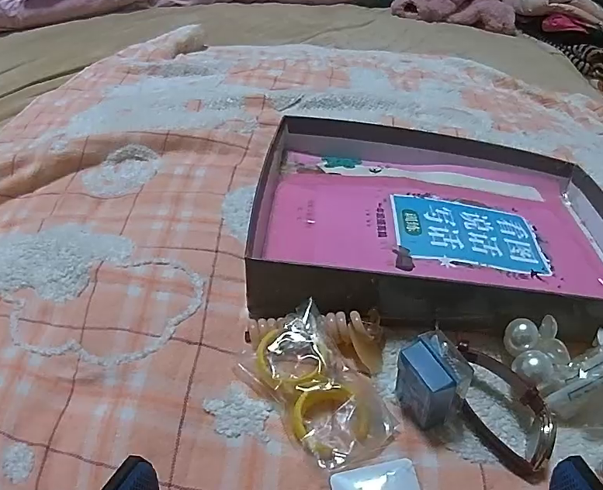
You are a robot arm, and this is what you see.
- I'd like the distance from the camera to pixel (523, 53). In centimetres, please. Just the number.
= 115.8
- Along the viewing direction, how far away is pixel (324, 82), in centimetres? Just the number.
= 66.8
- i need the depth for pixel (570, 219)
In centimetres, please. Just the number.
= 41.1
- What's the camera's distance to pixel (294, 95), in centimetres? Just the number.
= 57.4
